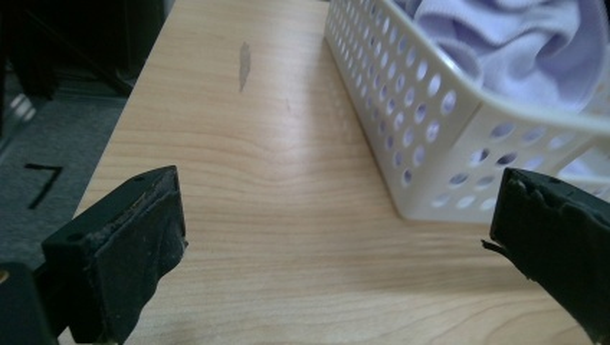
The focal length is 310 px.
| basket position in the image | (x=433, y=121) |
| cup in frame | No. |
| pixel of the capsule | Not found. |
| camera proximity the point at (x=561, y=62) vs the point at (x=297, y=314) | point at (x=297, y=314) |
